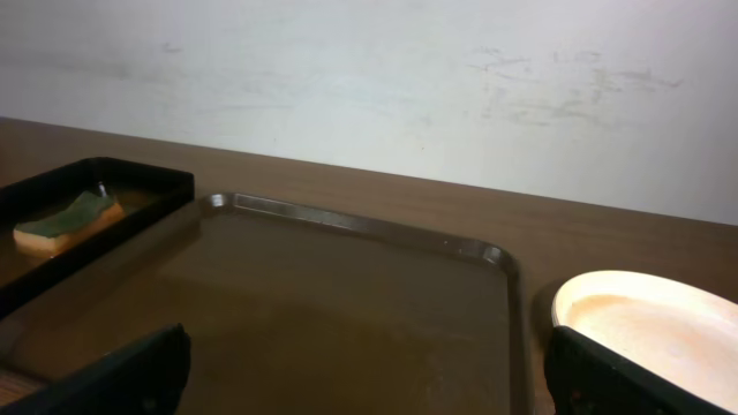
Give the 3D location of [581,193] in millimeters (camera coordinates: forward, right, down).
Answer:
(582, 338, -20)

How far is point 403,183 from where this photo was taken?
61.4 centimetres

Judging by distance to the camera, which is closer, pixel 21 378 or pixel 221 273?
pixel 21 378

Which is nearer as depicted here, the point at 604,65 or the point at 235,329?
the point at 235,329

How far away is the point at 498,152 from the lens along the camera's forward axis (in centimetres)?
58.9

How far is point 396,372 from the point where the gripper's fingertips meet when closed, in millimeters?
222

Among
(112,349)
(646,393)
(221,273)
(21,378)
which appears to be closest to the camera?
(646,393)

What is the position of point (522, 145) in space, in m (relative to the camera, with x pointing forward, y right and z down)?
(0.574, 0.242, -0.093)

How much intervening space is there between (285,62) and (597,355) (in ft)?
2.059

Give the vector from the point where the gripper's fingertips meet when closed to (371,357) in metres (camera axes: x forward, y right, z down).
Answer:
(0.210, 0.005, 0.089)

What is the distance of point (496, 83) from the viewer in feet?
1.791

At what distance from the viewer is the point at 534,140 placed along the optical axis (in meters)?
0.566

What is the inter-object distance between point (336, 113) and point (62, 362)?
478 mm

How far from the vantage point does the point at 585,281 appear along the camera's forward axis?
371mm

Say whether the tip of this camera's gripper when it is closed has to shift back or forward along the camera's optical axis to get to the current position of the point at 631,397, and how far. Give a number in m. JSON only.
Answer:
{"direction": "back", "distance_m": 0.030}

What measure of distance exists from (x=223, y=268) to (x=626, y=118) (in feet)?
1.853

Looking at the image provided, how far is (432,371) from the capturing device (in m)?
0.296

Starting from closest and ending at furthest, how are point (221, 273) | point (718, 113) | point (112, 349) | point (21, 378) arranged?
point (21, 378)
point (112, 349)
point (221, 273)
point (718, 113)

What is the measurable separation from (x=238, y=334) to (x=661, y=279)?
1.350 feet

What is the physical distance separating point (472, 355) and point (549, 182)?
0.378m

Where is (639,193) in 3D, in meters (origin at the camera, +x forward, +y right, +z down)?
(0.559, 0.413, -0.019)

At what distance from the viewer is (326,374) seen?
0.948 feet

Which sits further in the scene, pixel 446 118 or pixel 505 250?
pixel 446 118

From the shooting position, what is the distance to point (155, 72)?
26.94 inches

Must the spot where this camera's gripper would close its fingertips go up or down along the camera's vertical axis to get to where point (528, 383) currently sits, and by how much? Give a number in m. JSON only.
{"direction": "down", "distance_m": 0.097}

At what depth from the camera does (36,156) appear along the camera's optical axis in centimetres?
63.8

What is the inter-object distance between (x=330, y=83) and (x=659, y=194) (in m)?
0.531
